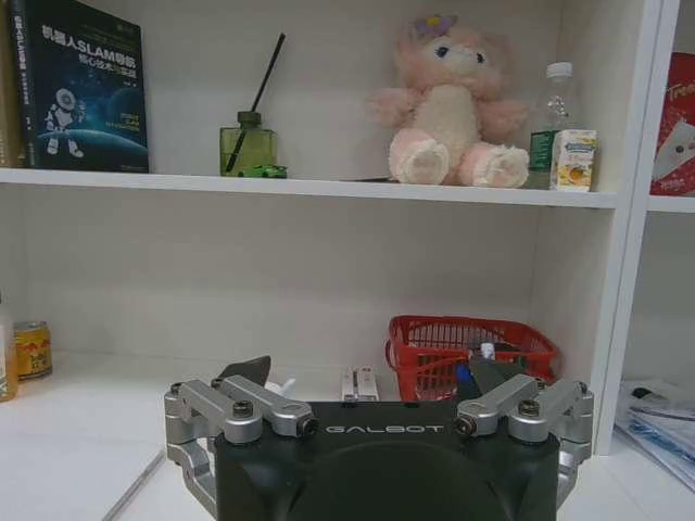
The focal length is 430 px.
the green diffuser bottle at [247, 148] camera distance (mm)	723
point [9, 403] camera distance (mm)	635
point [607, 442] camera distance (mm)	562
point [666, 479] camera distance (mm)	522
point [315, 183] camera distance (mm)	529
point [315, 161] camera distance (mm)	759
